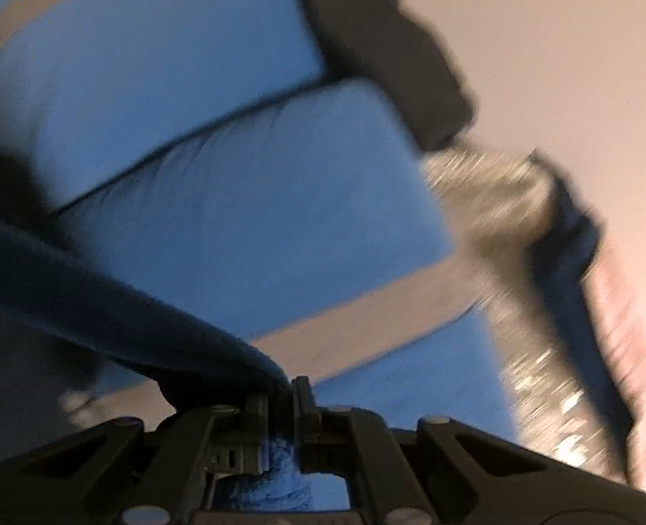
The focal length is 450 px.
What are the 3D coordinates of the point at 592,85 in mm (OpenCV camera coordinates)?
(388, -253, 522)

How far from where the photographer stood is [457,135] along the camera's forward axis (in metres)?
0.398

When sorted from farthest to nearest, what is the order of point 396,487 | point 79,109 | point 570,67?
point 570,67
point 79,109
point 396,487

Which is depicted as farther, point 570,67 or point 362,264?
point 570,67

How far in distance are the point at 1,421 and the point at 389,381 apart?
0.265 metres

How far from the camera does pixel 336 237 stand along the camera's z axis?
0.305m

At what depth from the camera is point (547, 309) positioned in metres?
0.379

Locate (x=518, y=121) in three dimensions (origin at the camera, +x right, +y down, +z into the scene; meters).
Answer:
(0.271, -0.194, 0.558)

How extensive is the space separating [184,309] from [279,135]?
138 mm

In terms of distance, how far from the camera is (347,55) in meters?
0.334

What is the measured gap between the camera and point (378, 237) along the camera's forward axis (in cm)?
31.0

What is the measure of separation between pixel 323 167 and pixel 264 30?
13.2cm

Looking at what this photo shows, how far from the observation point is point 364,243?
30.8 cm

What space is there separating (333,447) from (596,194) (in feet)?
1.977

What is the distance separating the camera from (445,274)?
1.062 ft

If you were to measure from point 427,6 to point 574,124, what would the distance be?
265mm

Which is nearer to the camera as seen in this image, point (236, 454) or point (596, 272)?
point (236, 454)

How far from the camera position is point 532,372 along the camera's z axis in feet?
1.331

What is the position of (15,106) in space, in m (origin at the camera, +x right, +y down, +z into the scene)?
(-0.244, -0.131, 0.288)

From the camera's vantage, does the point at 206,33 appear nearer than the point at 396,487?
No

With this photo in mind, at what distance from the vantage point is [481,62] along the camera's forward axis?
0.561m

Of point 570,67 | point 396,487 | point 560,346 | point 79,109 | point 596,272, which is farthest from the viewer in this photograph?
point 570,67

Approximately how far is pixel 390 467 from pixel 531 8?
2.231 ft
